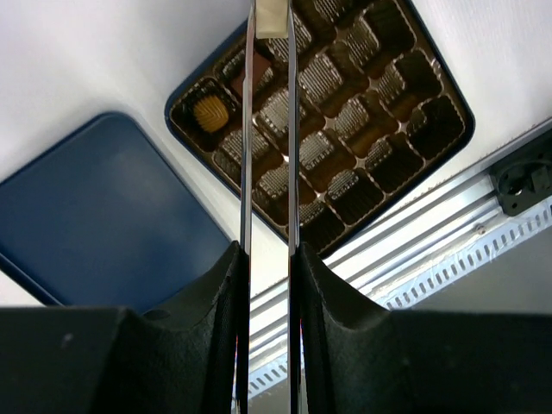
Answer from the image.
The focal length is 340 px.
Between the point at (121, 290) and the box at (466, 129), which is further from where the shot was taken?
The point at (121, 290).
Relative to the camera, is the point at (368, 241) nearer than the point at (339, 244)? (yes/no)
No.
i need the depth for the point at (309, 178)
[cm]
29.7 cm.
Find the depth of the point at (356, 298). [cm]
8.4 cm.
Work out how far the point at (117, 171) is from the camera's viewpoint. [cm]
29.6 cm.
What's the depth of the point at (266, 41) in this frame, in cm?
25.9 cm.
